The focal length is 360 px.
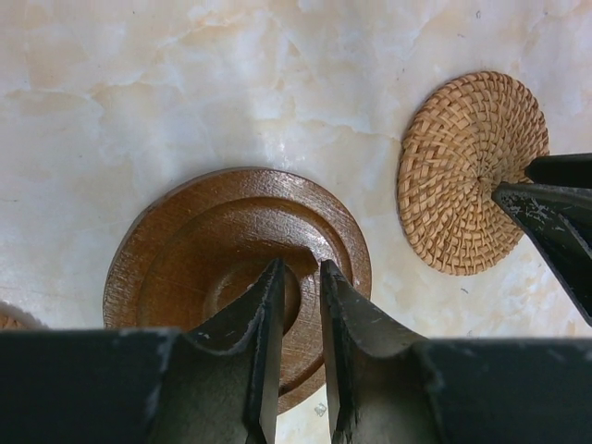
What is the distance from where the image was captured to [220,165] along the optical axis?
0.14 meters

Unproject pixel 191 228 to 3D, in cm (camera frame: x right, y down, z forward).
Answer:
(-3.9, 0.2, 13.0)

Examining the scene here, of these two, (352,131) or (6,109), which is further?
(352,131)

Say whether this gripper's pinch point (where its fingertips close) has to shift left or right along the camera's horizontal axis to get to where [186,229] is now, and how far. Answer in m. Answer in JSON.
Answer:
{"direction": "left", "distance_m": 0.042}

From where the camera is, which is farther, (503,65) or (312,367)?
(503,65)

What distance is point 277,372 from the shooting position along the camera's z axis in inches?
4.24

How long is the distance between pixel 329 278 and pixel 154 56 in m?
0.10

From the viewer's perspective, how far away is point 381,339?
71mm

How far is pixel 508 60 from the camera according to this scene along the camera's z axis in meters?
0.19

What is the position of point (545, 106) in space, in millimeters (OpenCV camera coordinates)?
(140, -66, 205)

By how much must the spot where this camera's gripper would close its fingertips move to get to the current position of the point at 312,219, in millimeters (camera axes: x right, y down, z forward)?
(4, -20, -2)

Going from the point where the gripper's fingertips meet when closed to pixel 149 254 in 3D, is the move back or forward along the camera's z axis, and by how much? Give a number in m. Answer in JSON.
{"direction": "back", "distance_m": 0.023}

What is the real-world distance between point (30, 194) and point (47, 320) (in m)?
0.04

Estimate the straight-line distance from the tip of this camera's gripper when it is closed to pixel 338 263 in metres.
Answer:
0.02

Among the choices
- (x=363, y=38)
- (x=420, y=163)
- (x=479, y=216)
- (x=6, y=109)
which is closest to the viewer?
(x=6, y=109)

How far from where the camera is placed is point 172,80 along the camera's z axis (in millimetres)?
126

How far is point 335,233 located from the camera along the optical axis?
15.4 cm

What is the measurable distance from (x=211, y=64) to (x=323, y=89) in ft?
0.15

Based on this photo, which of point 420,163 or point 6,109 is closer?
point 6,109

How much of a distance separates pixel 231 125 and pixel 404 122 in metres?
0.08

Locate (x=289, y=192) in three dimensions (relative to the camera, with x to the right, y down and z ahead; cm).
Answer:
(-0.4, -1.2, 14.1)

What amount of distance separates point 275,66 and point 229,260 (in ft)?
0.25

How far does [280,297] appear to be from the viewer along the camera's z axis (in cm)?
12.0

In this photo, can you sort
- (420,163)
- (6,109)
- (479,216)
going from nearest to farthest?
(6,109) < (420,163) < (479,216)

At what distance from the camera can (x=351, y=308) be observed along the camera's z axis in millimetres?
93

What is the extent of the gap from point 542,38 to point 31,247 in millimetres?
256

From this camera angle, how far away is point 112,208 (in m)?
0.13
